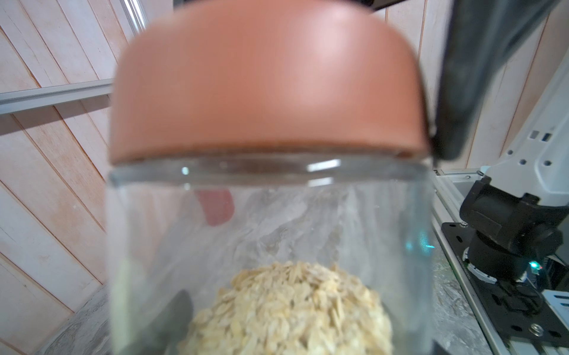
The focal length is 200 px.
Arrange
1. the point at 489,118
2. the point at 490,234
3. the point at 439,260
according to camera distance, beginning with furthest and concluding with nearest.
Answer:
the point at 489,118, the point at 439,260, the point at 490,234

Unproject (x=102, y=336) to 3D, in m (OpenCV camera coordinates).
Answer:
(-0.312, 0.256, 0.350)

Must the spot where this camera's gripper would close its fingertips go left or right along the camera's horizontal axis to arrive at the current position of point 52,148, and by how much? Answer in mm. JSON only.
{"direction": "left", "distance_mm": 464}

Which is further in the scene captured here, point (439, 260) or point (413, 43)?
point (413, 43)

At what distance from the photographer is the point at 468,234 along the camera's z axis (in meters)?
0.38

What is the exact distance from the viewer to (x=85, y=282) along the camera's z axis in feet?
1.44

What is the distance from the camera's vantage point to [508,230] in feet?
0.82

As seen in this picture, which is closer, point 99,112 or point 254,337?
point 254,337

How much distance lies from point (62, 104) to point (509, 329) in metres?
0.84

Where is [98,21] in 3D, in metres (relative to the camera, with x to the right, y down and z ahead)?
(-0.441, -0.368, 0.485)

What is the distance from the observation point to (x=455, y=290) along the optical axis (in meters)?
0.31

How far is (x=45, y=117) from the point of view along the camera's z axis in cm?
39.7

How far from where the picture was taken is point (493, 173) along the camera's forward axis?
269 mm

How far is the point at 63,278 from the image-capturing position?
0.41 meters

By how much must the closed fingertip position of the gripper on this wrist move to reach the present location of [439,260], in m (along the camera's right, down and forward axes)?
(0.287, 0.082, 0.261)

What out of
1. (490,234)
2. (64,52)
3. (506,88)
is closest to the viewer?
(490,234)

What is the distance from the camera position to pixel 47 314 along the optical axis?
38.1 centimetres

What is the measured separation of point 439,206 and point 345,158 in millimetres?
538

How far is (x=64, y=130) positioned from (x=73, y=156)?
54 mm

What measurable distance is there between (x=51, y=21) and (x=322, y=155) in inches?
26.35

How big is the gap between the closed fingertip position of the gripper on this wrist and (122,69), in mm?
103

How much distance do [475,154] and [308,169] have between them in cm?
71.7

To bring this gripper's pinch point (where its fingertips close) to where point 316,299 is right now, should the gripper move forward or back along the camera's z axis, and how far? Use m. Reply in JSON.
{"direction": "back", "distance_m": 0.044}

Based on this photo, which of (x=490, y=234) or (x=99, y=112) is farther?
(x=99, y=112)

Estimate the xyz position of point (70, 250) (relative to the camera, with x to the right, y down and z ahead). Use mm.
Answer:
(-442, 136, 420)

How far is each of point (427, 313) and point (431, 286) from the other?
0.04m

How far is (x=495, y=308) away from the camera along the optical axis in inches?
11.00
